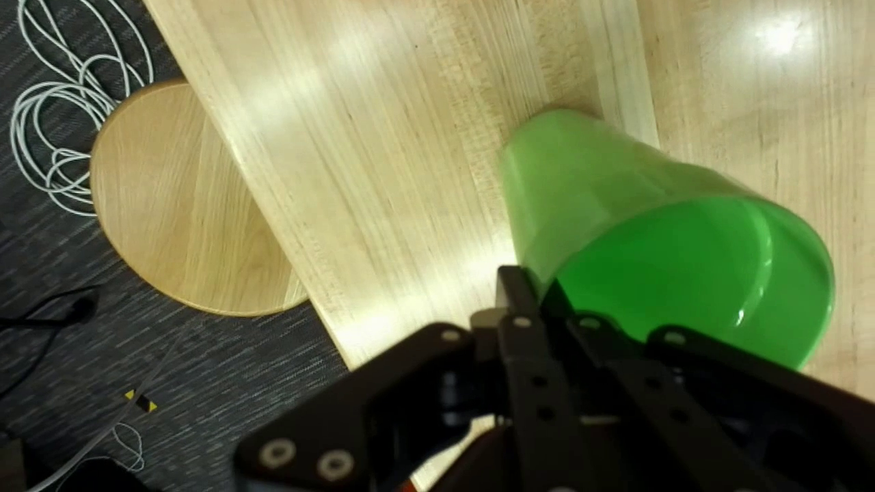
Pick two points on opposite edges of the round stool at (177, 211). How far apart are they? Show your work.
True span ≈ 30.9 cm
Opposite edges: (119, 105), (234, 316)
Apparent span = √((234 - 119)² + (316 - 105)²) = 240 px
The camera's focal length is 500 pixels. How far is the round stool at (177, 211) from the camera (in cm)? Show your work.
Distance = focal length × true span / apparent span = 500 × 30.9 / 240 = 64.4 cm
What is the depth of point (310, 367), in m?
1.626
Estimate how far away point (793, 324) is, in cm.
16.9
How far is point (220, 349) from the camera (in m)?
1.607
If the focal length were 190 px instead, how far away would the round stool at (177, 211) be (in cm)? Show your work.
Distance = focal length × true span / apparent span = 190 × 30.9 / 240 = 24.5 cm
